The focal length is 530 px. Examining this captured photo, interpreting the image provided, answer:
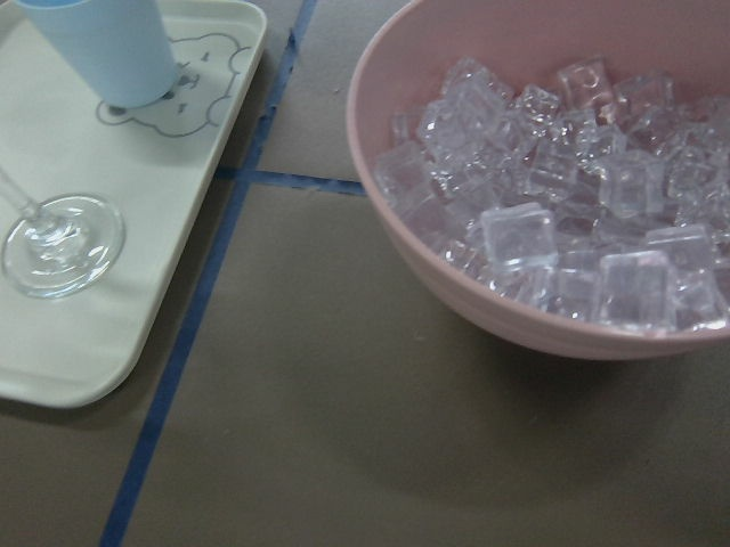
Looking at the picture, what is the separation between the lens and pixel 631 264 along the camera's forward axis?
20.3 cm

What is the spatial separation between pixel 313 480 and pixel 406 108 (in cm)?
18.3

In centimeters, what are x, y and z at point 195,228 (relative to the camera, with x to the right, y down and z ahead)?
(-10.0, -2.8, 31.2)

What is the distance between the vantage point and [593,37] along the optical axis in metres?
0.272

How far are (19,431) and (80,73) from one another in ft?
0.722

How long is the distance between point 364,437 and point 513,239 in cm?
11.3

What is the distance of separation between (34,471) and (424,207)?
22.0 cm

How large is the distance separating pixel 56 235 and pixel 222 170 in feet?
0.336

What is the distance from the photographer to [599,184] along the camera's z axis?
0.236 meters

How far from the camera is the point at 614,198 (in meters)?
0.232

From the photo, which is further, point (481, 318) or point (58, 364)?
point (58, 364)

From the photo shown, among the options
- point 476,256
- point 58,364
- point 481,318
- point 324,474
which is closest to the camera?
point 481,318

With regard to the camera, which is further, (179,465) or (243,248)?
(243,248)

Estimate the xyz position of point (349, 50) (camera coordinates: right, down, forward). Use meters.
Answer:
(-0.011, -0.161, 0.378)

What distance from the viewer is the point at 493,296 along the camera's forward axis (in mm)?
171

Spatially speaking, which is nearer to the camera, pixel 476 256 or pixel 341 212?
pixel 476 256

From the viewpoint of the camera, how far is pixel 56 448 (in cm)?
25.4

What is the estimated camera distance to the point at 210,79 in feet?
1.223

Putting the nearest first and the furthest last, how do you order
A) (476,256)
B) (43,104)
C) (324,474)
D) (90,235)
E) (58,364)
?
(476,256), (324,474), (58,364), (90,235), (43,104)

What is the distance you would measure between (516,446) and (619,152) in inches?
5.61

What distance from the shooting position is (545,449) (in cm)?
23.9

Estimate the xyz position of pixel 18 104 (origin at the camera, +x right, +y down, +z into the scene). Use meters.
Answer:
(-0.243, -0.121, 0.369)

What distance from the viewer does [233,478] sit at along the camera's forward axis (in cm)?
24.2
